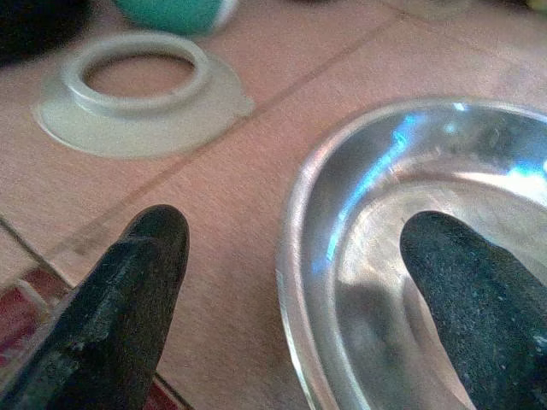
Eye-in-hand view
What's the distance to the spot at (308,395) from the camera position in mm? No need to be exact. Format: JSON -> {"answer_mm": 90}
Please report the distance between the lens and the spot at (395,178). (in mm) No need to be exact. Format: JSON -> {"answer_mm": 150}
what is distance of the spot at (463,189) to the camera
(in mm) No need to be exact. Format: JSON -> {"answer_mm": 156}
Where along the depth axis is the spot at (184,312), counting from the camera in mm? No need to be exact. Format: JSON -> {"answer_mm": 105}
